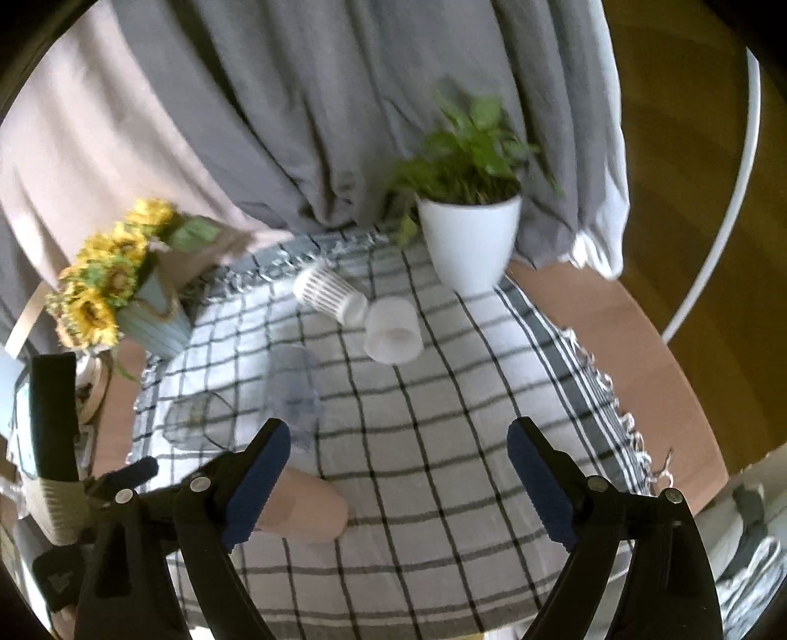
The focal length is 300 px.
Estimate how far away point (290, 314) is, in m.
0.47
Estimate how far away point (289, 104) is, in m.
0.32
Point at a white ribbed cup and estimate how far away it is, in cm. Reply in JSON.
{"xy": [327, 293], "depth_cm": 40.7}
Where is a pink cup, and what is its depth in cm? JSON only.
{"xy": [305, 507], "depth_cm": 20.9}
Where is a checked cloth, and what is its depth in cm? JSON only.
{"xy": [443, 468], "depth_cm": 29.5}
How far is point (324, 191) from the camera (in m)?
0.47
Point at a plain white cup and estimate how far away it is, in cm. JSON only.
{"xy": [392, 333], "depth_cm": 35.1}
